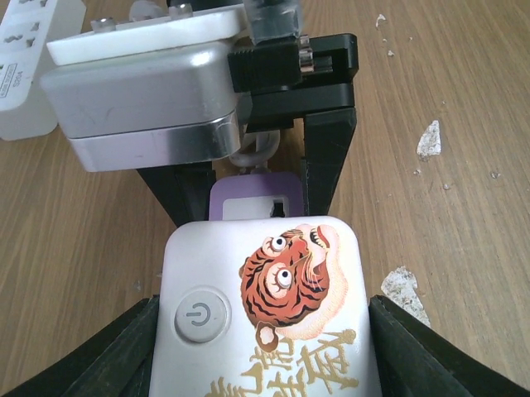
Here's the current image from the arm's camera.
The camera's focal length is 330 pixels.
(1) To crop the white power strip seen at (31, 22) out of the photo while keeping the round power-symbol button seen at (201, 312), which edge should you trim from: top or bottom? Return JSON.
Solution: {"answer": "top"}
(2) After turning the image a quarter turn counterclockwise, would the white power strip seen at (31, 22) sit above or below the round power-symbol button seen at (201, 312)? Return JSON.
Solution: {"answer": "below"}
(3) Sliding the white power strip seen at (31, 22) toward the round power-symbol button seen at (201, 312)? Push it left or right, as the camera sees it? Return JSON.
Solution: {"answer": "right"}
